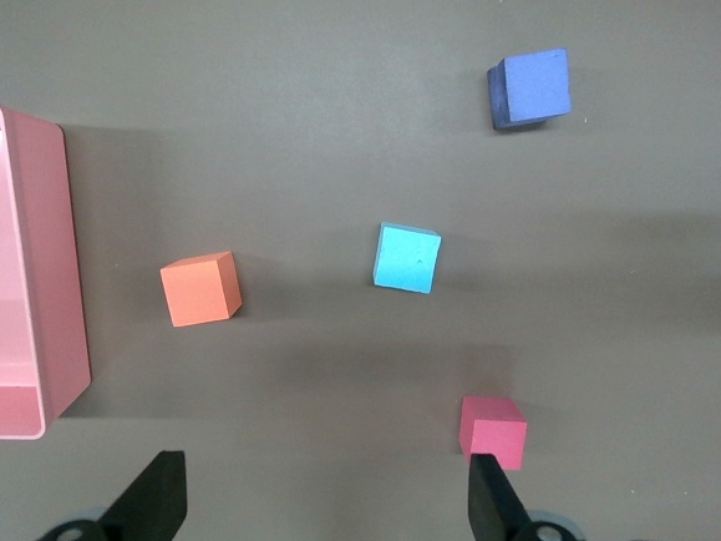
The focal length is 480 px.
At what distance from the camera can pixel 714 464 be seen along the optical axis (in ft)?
1.951

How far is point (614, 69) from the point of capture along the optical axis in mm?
507

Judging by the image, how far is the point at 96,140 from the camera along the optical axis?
1.703 feet

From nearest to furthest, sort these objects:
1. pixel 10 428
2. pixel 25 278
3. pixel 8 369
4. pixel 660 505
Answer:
pixel 25 278 < pixel 10 428 < pixel 8 369 < pixel 660 505

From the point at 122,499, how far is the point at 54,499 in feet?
2.068

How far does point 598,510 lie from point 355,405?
0.344m

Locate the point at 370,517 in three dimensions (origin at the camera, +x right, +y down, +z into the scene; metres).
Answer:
(0.013, 0.317, 0.607)

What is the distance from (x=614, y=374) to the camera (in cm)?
57.2

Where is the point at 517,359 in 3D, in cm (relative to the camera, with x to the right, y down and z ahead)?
(18.6, 10.6, 56.8)

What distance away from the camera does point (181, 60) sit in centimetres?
50.4

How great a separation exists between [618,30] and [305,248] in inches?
15.69

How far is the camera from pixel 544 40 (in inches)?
19.74

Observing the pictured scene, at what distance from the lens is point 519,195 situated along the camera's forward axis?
20.92 inches

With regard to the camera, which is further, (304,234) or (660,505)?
(660,505)

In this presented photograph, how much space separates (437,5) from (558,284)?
0.327m

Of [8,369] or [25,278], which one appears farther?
[8,369]

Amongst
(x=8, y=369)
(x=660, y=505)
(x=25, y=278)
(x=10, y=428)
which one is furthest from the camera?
(x=660, y=505)

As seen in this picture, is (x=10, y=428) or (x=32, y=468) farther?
(x=32, y=468)

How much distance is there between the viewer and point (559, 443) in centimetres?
58.9

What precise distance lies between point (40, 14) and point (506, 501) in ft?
2.011

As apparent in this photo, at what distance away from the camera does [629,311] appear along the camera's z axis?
1.828 feet

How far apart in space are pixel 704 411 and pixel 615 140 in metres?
0.351

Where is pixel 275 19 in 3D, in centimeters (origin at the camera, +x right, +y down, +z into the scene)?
(-8.7, -25.7, 49.7)
